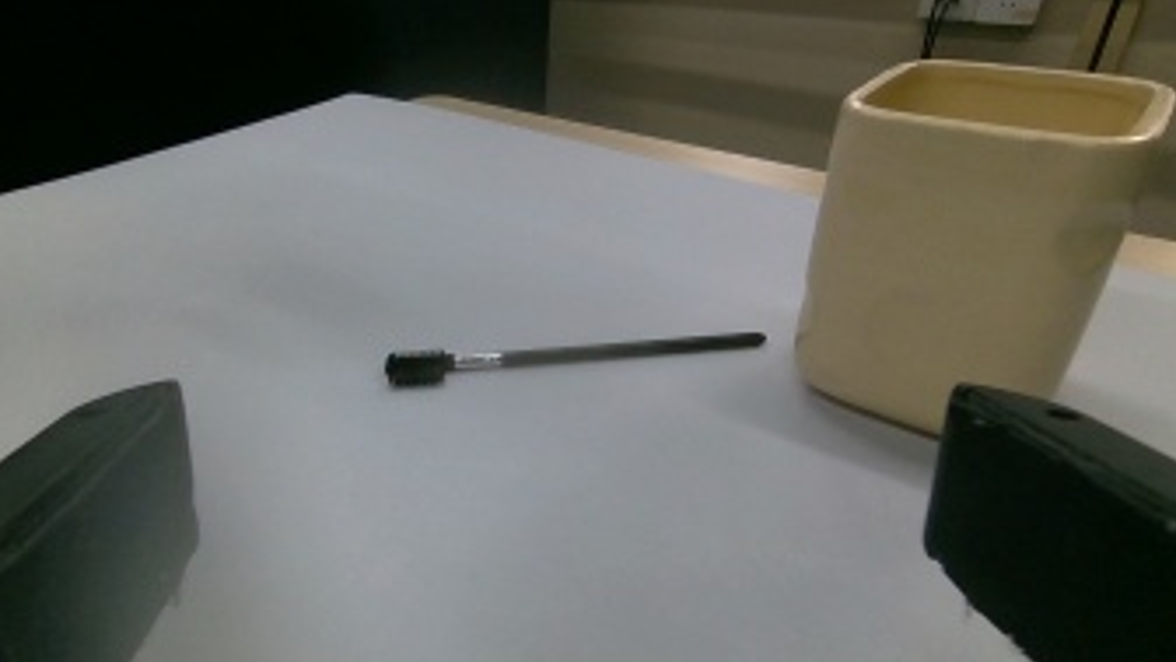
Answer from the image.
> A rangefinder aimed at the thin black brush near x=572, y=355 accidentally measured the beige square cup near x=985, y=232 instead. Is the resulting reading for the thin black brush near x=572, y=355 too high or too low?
Too low
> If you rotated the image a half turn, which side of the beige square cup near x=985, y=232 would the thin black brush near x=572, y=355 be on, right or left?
Right
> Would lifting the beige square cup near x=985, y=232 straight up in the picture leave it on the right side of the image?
Yes
